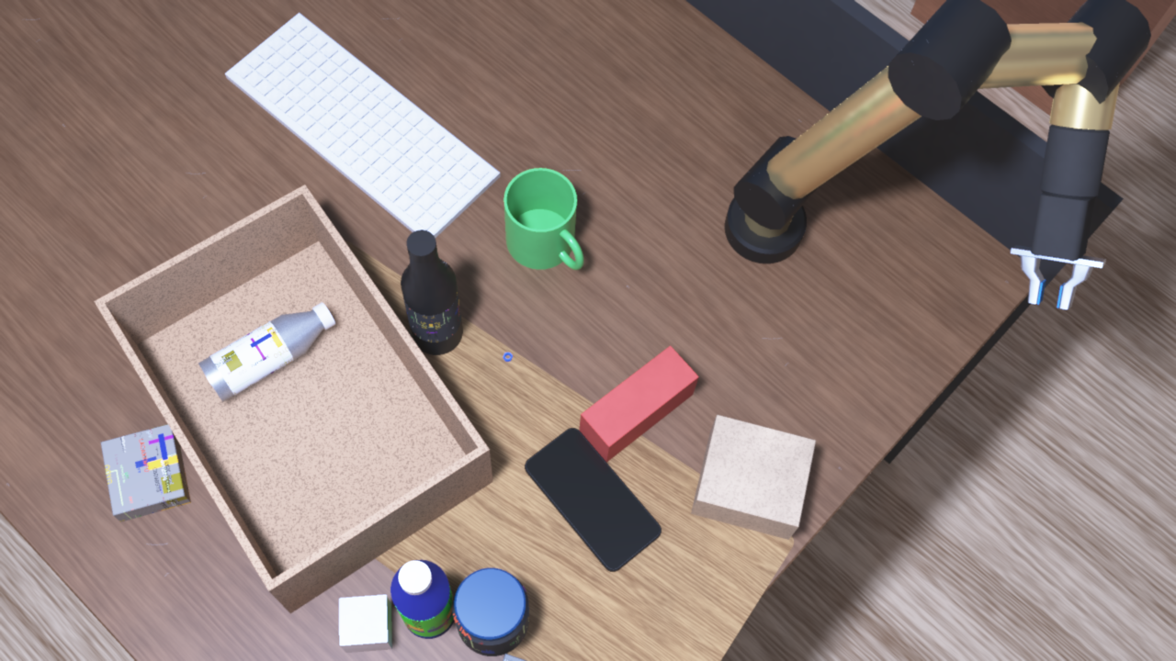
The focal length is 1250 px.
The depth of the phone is 4.6 feet.
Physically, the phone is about 0.5 feet in length.
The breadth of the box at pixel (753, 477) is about 0.4 feet.
